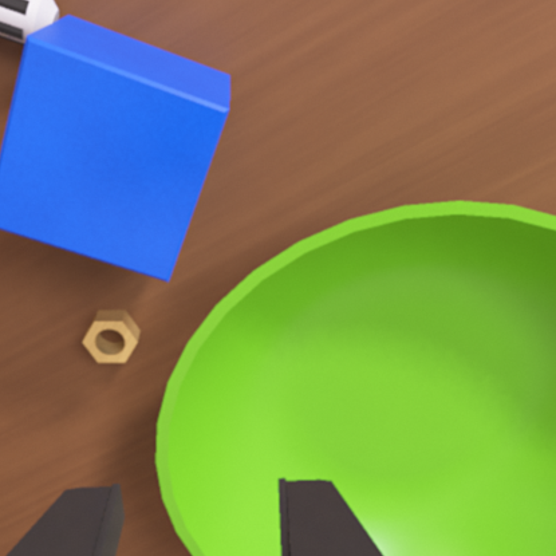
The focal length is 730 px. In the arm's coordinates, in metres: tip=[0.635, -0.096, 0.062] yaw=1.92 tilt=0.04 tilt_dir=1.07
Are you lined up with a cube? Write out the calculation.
Cube: pixel (106, 146)
Where the gripper would land: (216, 223)
Gap right in the picture ≈ -0.018 m
Gap up in the picture ≈ 0.032 m
Picture right, in the arm's axes = (cos(yaw), sin(yaw)) = (cos(1.92), sin(1.92)) = (-0.342, 0.940)
Picture up, in the arm's axes = (-sin(yaw), cos(yaw)) = (-0.940, -0.342)
Move = gap right · picture right + gap up · picture up = -0.018 · (-0.342, 0.940) + 0.032 · (-0.940, -0.342) = (-0.024, -0.028) m
Goal = tip + move = (0.635, -0.096) + (-0.024, -0.028) = (0.611, -0.124) m
Distance to move = √((-0.024)² + (-0.028)²) = 0.037 m
Lined up (within 0.02 m)? 0.037 ≥ 0.02, so no
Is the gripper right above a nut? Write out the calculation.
Nut: pixel (106, 347)
Where the gripper would land: (216, 223)
Gap right in the picture ≈ -0.033 m
Gap up in the picture ≈ -0.034 m
Picture right, in the arm's axes = (cos(yaw), sin(yaw)) = (cos(1.92), sin(1.92)) = (-0.342, 0.940)
Picture up, in the arm's axes = (-sin(yaw), cos(yaw)) = (-0.940, -0.342)
Move = gap right · picture right + gap up · picture up = -0.033 · (-0.342, 0.940) + (-0.034) · (-0.940, -0.342) = (0.043, -0.019) m
Goal = tip + move = (0.635, -0.096) + (0.043, -0.019) = (0.678, -0.115) m
Distance to move = √(0.043² + (-0.019)²) = 0.047 m
Lined up (within 0.02 m)? 0.047 ≥ 0.02, so no
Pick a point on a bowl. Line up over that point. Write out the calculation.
Bowl: pixel (434, 403)
Where the gripper would land: (216, 223)
Gap right in the picture ≈ 0.061 m
Gap up in the picture ≈ -0.058 m
Picture right, in the arm's axes = (cos(yaw), sin(yaw)) = (cos(1.92), sin(1.92)) = (-0.342, 0.940)
Picture up, in the arm's axes = (-sin(yaw), cos(yaw)) = (-0.940, -0.342)
Move = gap right · picture right + gap up · picture up = 0.061 · (-0.342, 0.940) + (-0.058) · (-0.940, -0.342) = (0.034, 0.077) m
Goal = tip + move = (0.635, -0.096) + (0.034, 0.077) = (0.669, -0.019) m
Distance to move = √(0.034² + 0.077²) = 0.084 m
Lined up before moving (within 0.02 m)? 0.084 ≥ 0.02, so no
